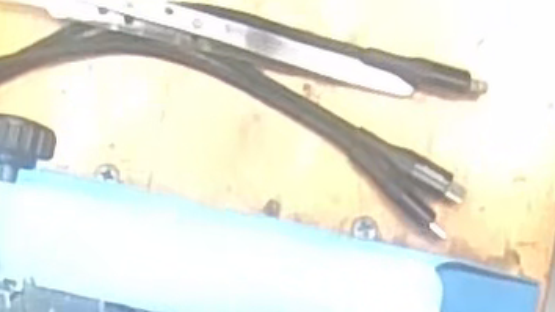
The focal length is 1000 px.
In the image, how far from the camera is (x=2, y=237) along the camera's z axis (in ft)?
0.72

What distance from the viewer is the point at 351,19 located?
0.35 meters

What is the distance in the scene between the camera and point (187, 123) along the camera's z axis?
1.152 ft

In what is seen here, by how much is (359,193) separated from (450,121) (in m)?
0.04

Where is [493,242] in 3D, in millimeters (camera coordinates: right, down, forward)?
(73, 29, 344)

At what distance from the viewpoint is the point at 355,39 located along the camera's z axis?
0.35 meters

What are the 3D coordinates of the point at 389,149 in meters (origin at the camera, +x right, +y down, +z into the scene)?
(0.037, -0.002, 0.341)

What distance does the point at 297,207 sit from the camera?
34.7cm

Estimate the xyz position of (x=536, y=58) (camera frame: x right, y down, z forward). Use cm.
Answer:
(8.7, -3.2, 35.0)

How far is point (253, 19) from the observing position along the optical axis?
34.4 cm

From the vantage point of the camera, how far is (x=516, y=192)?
0.35 metres

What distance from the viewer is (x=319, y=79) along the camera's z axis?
34.8cm

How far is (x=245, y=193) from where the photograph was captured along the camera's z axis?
348 millimetres

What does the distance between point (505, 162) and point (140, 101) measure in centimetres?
12.7
